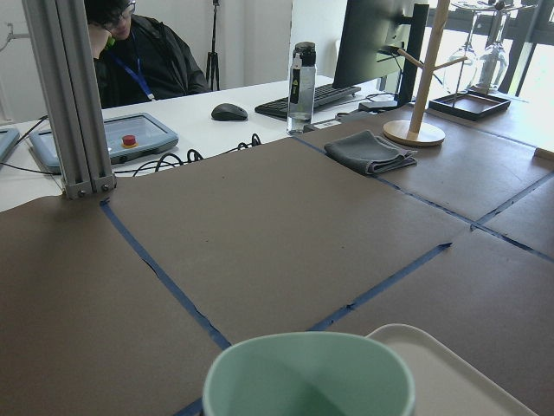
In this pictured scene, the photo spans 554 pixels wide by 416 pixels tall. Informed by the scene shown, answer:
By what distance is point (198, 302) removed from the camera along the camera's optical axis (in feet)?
1.341

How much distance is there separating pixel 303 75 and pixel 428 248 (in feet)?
2.180

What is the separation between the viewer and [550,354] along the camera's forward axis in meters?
0.371

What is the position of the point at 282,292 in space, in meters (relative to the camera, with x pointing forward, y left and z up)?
(0.428, -0.005, -0.087)

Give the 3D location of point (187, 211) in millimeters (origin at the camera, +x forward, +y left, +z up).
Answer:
(560, 125, -1)

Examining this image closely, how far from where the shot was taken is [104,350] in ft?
1.160

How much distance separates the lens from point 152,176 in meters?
0.645

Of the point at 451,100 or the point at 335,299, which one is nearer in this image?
the point at 335,299

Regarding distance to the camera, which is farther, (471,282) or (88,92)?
(88,92)

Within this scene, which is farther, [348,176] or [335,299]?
[348,176]

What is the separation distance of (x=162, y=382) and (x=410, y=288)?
27.2cm

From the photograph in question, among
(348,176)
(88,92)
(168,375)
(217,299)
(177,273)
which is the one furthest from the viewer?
(348,176)

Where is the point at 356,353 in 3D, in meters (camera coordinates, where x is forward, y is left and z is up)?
(0.185, -0.036, -0.065)

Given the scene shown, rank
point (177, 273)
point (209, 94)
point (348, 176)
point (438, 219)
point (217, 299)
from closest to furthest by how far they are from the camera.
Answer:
point (217, 299)
point (177, 273)
point (438, 219)
point (348, 176)
point (209, 94)

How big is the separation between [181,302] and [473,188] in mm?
503

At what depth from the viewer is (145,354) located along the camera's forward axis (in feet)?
1.154

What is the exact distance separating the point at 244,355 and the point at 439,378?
235mm

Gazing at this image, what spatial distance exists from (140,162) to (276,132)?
1.291 feet

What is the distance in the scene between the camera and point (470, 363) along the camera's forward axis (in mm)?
359

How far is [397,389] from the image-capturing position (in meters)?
0.165

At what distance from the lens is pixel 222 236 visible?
0.511 m

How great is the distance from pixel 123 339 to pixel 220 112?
3.016 feet

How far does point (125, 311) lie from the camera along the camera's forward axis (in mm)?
395
